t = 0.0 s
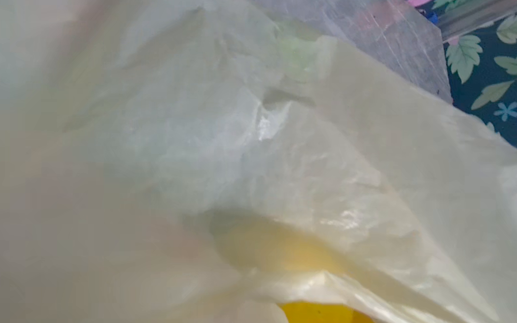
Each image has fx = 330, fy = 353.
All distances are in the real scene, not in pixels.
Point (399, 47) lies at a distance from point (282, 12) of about 24.7 cm.
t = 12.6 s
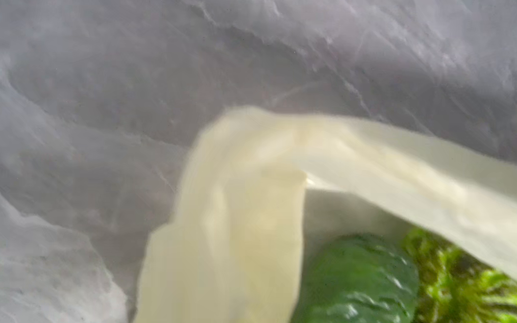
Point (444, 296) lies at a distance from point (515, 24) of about 24.0 cm.
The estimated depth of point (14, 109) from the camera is 15.3 cm.
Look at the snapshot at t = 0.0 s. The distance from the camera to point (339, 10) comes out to 42.5 cm.
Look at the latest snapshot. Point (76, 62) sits 17.0 cm from the camera.
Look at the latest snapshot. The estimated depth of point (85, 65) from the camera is 17.2 cm.
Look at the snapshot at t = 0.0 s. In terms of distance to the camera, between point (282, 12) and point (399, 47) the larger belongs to point (399, 47).
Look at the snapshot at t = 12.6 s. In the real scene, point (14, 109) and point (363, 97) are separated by 22.3 cm, point to point.
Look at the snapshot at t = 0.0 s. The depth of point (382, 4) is 51.1 cm.
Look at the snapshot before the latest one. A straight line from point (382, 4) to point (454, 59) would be 26.0 cm long.
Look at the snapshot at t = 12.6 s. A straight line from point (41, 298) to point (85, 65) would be 12.2 cm long.
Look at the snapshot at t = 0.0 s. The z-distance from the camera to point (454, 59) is 70.1 cm.
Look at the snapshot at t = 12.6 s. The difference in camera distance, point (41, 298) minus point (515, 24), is -18.0 cm.
